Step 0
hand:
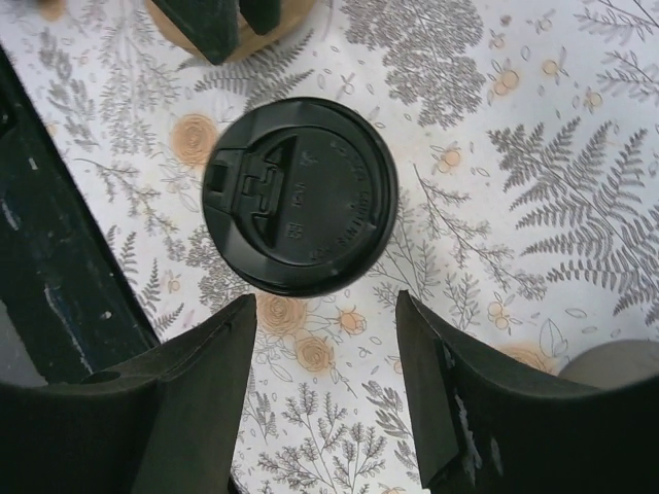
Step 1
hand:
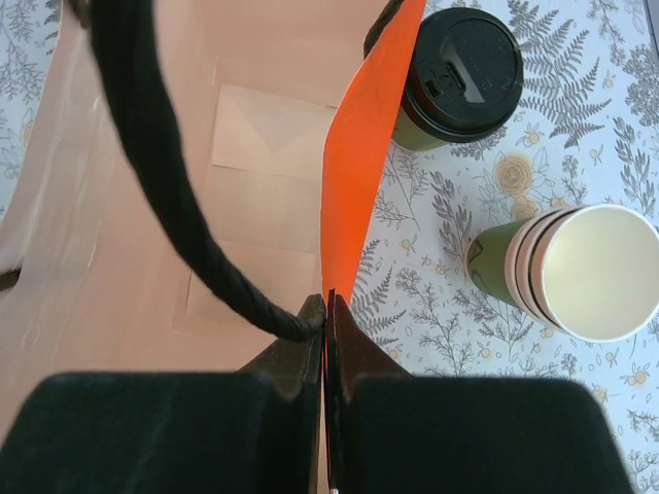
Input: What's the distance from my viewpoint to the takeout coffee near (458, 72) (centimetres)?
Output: It's roughly 26.6 centimetres from the lens.
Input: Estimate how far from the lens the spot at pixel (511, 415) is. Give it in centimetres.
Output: Close to 3.2 centimetres.
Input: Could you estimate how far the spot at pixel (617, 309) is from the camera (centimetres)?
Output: The spot at pixel (617, 309) sits about 26.0 centimetres away.
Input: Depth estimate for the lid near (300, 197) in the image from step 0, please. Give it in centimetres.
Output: The camera is 17.6 centimetres from the lid near (300, 197) in the image from step 0.
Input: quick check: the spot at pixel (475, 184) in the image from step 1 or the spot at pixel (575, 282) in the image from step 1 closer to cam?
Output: The spot at pixel (575, 282) in the image from step 1 is in front.
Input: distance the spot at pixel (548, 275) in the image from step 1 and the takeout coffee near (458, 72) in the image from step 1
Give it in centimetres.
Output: 14.3 centimetres
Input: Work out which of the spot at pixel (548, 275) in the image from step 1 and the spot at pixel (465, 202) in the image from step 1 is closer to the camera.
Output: The spot at pixel (548, 275) in the image from step 1, it seems.
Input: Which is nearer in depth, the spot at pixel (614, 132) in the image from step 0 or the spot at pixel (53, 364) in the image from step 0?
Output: Closer: the spot at pixel (614, 132) in the image from step 0
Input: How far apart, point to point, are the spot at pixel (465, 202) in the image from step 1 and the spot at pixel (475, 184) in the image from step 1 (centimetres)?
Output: Close to 2.0 centimetres.
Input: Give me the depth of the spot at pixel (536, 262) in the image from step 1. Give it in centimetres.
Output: The spot at pixel (536, 262) in the image from step 1 sits about 25.7 centimetres away.
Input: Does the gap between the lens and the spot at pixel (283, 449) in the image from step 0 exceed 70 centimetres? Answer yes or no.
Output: no
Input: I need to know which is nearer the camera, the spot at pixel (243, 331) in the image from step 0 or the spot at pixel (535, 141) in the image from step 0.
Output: The spot at pixel (243, 331) in the image from step 0, I think.
